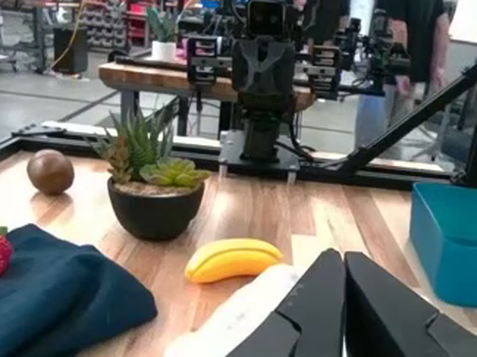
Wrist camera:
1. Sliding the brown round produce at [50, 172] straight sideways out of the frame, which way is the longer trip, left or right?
right
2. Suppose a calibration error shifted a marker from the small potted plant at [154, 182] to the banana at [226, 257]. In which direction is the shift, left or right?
right
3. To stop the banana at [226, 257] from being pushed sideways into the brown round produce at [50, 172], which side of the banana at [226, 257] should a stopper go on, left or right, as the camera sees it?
left
